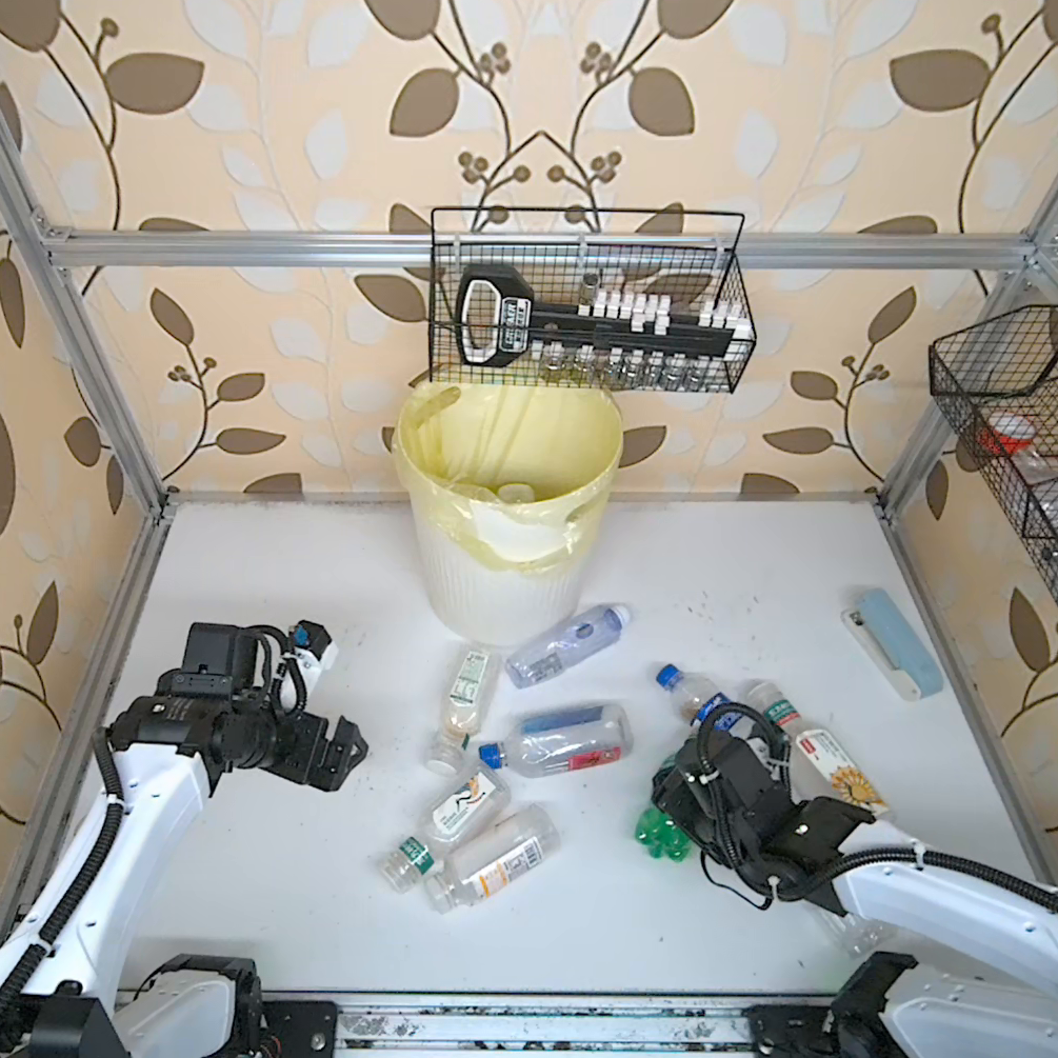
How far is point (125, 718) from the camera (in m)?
0.576
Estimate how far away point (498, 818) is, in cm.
87.5
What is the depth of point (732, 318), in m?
0.833
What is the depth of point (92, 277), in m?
0.986
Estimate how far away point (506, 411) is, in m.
1.017
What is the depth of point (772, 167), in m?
0.873
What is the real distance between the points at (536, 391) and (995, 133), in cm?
56.6
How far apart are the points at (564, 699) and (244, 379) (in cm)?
62.8
